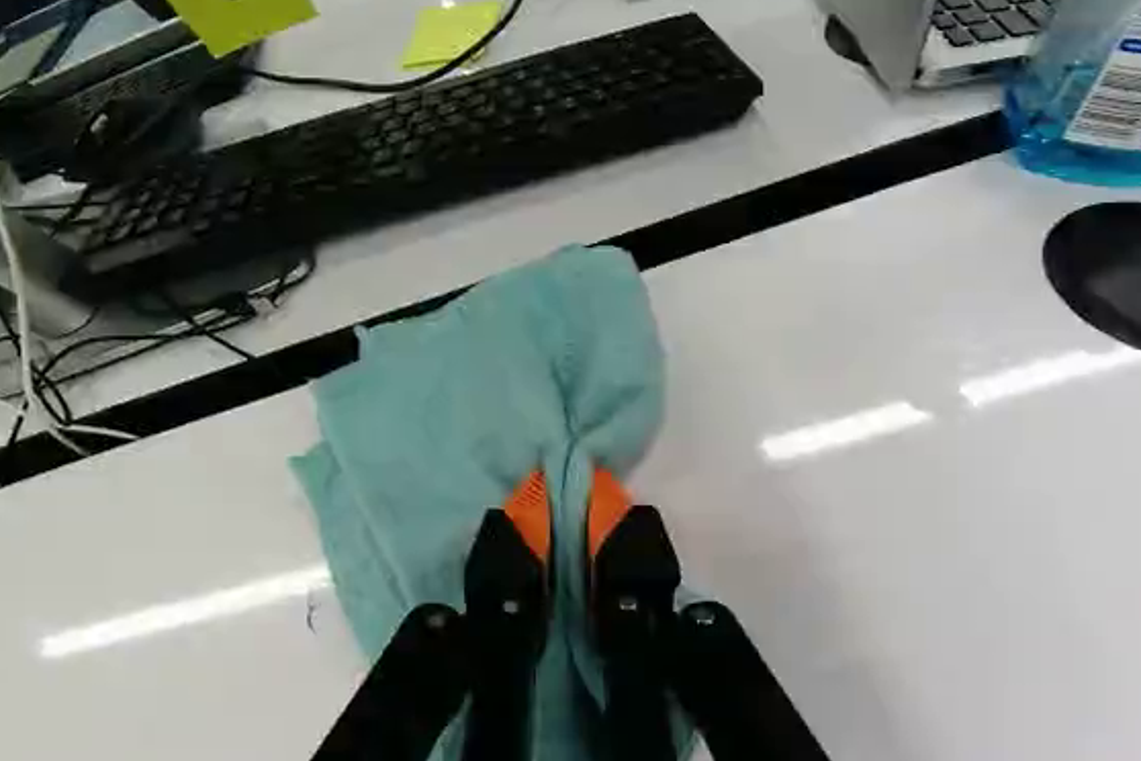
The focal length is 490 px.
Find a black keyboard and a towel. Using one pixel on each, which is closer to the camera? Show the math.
Black keyboard: pixel (624, 93), depth ≈ 28.7 cm
Towel: pixel (538, 369), depth ≈ 21.0 cm
Compare the depths: 21.0 < 28.7
Answer: towel
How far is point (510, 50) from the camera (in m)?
0.386
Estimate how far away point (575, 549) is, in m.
0.160
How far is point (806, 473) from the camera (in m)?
0.200
